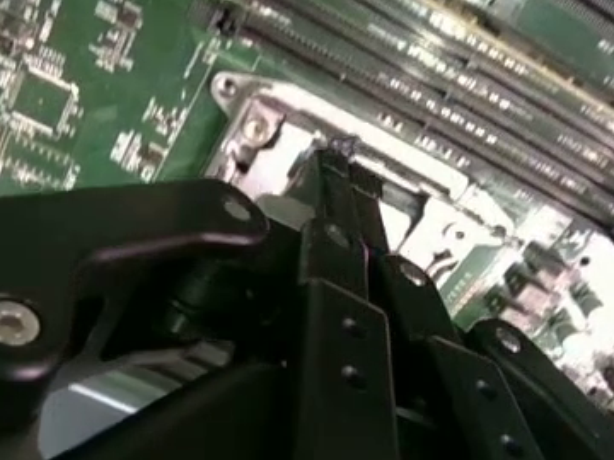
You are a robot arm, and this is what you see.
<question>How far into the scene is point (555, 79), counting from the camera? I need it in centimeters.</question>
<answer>I'd say 18.8 cm.</answer>
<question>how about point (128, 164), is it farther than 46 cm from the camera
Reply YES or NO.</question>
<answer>NO</answer>
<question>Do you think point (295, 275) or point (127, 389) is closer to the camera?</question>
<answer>Looks like point (295, 275).</answer>
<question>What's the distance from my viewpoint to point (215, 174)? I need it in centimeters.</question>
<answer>Depth: 19.7 cm.</answer>
